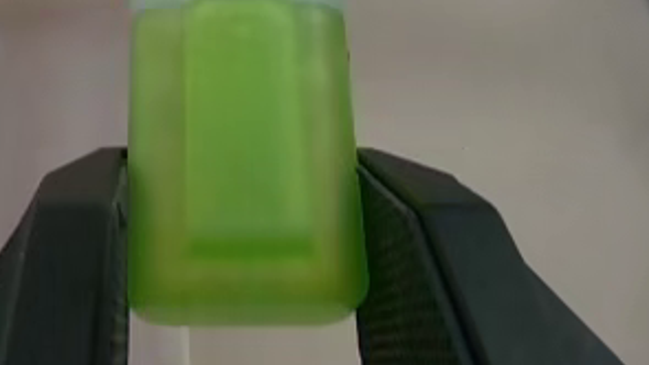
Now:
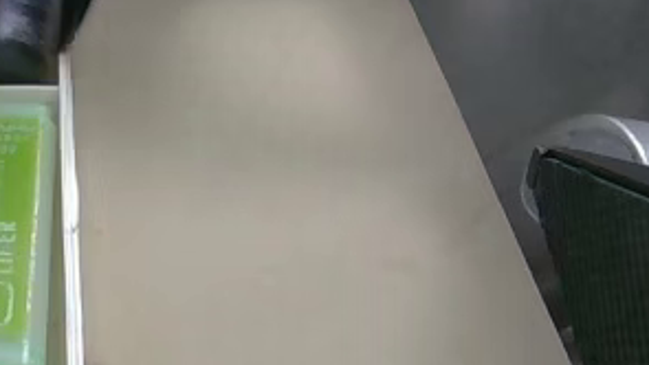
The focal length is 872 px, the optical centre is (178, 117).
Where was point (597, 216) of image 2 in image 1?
on the gripper
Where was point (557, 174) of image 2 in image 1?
on the gripper
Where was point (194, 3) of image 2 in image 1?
out of view
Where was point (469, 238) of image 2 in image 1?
out of view
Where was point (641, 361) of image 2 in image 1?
on the gripper
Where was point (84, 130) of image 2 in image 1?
hidden
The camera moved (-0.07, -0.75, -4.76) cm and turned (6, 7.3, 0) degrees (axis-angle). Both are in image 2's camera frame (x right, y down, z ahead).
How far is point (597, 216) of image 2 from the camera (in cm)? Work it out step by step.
Match in image 1: it moves with the camera, so can't triangulate
Depth ≈ 9.0 cm
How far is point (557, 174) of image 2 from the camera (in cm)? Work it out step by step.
Match in image 1: it moves with the camera, so can't triangulate
Depth ≈ 10.0 cm
